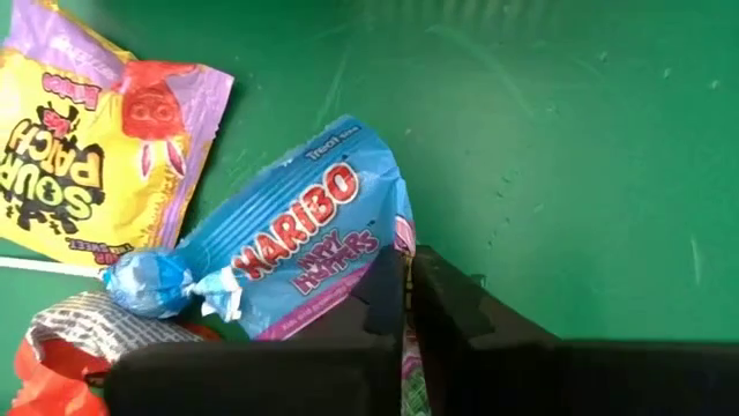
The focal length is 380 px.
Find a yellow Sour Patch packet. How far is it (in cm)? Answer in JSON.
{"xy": [86, 162], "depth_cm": 11.8}
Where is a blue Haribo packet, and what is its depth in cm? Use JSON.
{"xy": [293, 250], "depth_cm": 10.7}
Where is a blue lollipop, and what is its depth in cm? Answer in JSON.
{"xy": [146, 283], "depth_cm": 10.7}
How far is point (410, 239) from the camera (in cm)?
9.9
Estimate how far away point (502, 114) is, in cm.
11.5
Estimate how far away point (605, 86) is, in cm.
11.2
